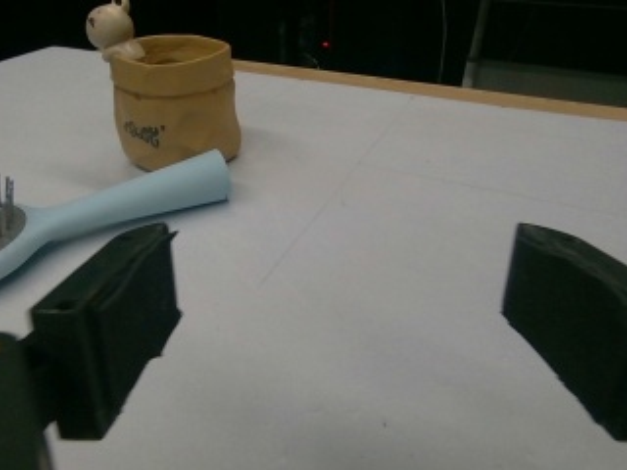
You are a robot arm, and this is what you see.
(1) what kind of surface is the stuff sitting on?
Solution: A white tabletop with a light wood-coloured edge at the back.
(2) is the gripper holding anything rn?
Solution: No, nothing between the jaws.
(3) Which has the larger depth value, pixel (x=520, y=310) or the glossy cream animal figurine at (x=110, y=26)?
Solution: I think the glossy cream animal figurine at (x=110, y=26).
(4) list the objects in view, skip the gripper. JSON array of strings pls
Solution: ["tan sack-shaped pot with a small cream figurine on its rim", "light blue hairbrush"]
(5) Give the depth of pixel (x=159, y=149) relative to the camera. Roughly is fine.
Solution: 11 inches or so.
